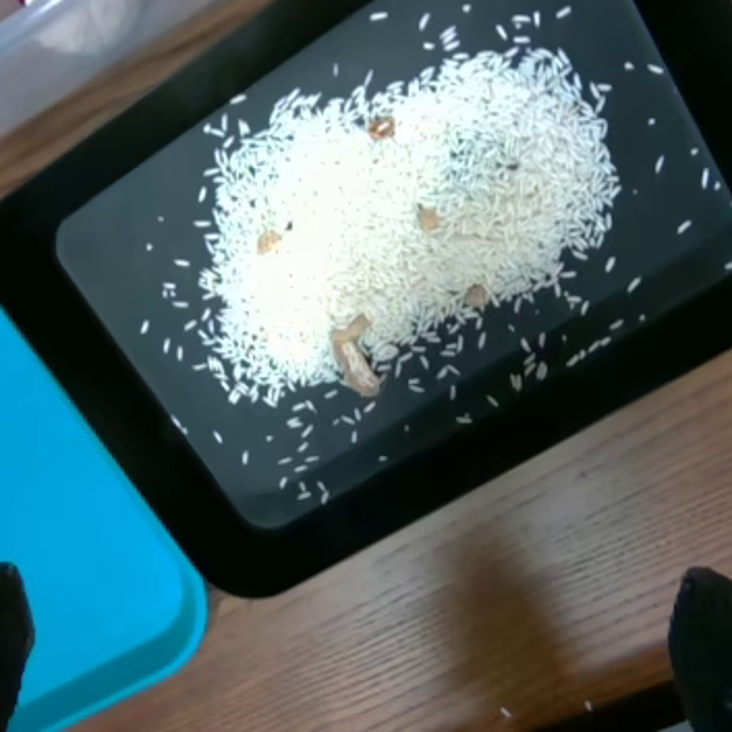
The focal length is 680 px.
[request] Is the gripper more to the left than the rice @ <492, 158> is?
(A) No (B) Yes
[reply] (B) Yes
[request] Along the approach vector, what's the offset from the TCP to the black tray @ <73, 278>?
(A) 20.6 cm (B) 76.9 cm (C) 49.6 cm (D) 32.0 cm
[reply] (A) 20.6 cm
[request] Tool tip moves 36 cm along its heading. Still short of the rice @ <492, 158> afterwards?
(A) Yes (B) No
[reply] (B) No
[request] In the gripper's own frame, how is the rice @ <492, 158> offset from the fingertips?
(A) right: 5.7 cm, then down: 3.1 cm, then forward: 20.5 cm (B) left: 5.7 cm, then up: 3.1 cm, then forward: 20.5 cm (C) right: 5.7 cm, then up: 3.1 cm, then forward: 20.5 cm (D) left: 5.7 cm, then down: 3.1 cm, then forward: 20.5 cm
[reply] (C) right: 5.7 cm, then up: 3.1 cm, then forward: 20.5 cm
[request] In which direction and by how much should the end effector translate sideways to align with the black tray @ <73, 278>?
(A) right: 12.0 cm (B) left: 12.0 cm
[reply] (B) left: 12.0 cm
